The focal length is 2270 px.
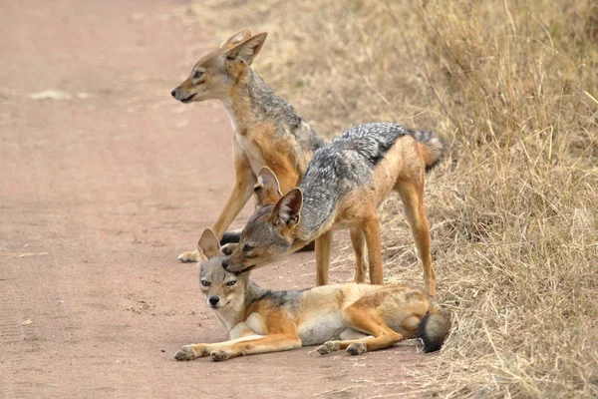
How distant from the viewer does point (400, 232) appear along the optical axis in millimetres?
19281

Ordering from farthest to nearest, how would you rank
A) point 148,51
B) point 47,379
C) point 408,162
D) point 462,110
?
point 148,51
point 462,110
point 408,162
point 47,379

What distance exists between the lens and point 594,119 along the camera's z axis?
2130 cm

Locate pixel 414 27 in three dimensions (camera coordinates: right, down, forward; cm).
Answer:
(140, -209, 2750)

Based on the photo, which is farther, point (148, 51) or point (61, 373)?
point (148, 51)

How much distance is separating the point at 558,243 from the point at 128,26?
2718cm

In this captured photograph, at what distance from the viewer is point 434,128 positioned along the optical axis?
22312 millimetres

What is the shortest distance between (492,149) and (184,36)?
2086cm

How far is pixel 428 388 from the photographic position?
1276 centimetres

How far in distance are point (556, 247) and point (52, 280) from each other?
4.66 metres

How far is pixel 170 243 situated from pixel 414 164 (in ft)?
14.3

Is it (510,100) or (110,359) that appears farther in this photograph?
(510,100)

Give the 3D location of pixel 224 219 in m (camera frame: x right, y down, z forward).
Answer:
(-0.66, 0.18, 20.22)

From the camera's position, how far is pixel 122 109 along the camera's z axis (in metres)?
31.2

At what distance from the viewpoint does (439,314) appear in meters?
14.5

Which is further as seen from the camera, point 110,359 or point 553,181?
point 553,181

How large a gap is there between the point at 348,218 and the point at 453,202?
2.92 m

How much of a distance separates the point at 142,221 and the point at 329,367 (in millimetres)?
8287

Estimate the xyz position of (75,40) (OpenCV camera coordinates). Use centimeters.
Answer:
(-397, -282, 4025)

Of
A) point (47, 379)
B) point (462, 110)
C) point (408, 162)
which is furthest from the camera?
point (462, 110)

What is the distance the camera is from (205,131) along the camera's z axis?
1134 inches

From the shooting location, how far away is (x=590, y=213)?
16.3 m

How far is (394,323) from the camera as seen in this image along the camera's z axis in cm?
1480
